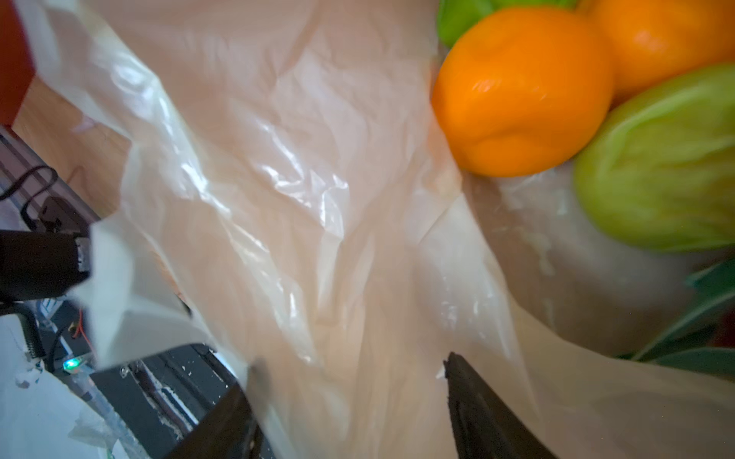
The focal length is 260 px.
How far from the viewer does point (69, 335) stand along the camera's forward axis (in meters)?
0.274

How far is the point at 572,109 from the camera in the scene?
103 millimetres

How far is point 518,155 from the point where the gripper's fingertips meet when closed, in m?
0.114

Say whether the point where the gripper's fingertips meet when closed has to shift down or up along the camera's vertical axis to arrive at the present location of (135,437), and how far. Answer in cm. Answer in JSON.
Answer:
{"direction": "down", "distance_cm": 13.3}

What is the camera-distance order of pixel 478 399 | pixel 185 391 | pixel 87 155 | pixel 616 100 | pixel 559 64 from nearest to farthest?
1. pixel 478 399
2. pixel 559 64
3. pixel 616 100
4. pixel 185 391
5. pixel 87 155

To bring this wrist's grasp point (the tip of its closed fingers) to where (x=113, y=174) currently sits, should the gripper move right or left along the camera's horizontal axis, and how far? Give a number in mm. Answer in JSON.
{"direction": "left", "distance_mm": 276}

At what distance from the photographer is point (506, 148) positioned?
0.120m

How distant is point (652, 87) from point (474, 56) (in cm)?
7.7

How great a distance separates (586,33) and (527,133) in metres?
0.039

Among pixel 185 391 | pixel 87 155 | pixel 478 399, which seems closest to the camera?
pixel 478 399

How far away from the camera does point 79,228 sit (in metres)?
0.293

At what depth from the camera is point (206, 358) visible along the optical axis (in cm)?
22.2

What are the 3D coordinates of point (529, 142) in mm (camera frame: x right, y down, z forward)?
(76, -34, 115)

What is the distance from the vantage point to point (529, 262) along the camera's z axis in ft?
0.503

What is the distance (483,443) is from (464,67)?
0.125 m

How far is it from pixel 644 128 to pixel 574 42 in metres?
0.043

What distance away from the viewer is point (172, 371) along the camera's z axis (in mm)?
232

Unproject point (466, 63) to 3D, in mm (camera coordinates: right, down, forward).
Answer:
(45, -63, 110)

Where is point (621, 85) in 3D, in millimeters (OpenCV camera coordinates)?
(119, -58, 117)

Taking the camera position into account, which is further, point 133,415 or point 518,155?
point 133,415

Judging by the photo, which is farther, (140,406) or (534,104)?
(140,406)

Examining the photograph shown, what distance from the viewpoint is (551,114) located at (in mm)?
105

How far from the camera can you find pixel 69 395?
26.6cm

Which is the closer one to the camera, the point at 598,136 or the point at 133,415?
the point at 598,136

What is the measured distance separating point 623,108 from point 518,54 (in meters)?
0.054

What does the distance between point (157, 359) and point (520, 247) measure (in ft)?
1.031

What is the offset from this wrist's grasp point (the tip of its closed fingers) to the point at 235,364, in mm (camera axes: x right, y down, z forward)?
(-38, -9, -14)
